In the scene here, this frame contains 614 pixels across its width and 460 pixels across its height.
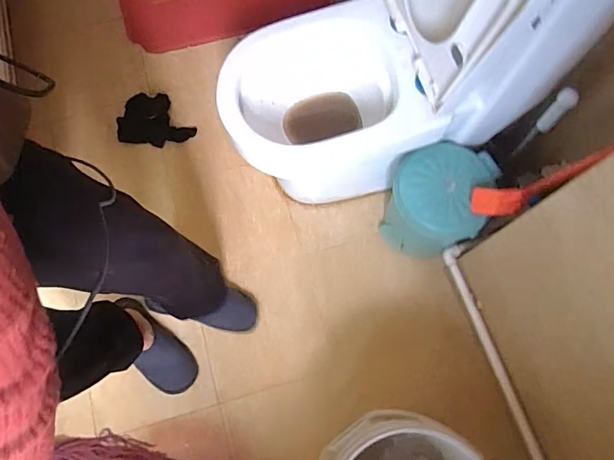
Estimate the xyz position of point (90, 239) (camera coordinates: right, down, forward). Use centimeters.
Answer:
(-27.4, 1.3, 56.4)

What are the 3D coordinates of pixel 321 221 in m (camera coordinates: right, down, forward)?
(0.040, -0.024, 1.226)

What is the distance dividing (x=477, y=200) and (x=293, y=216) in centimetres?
50.2

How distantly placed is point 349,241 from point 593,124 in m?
0.60

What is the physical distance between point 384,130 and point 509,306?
0.47m

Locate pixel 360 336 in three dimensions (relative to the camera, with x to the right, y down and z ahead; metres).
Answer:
(0.132, 0.265, 1.108)

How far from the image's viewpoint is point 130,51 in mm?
1393

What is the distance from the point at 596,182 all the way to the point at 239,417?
886 millimetres

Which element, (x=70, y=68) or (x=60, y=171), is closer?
(x=60, y=171)

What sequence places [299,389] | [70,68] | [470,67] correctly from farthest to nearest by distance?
1. [70,68]
2. [299,389]
3. [470,67]

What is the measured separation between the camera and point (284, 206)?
123.1 centimetres

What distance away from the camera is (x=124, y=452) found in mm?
1042

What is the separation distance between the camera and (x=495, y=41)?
65.7cm

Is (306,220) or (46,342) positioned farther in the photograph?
(306,220)

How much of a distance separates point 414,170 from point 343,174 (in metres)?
0.29

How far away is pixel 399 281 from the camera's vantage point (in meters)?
1.16

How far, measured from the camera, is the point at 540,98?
884 millimetres

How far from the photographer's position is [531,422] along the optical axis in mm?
961

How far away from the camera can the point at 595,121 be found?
2.871 feet

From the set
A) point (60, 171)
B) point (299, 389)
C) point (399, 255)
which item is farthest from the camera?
point (399, 255)

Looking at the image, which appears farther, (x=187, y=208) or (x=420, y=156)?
(x=187, y=208)

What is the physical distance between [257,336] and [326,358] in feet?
0.58

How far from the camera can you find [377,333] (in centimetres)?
110.6
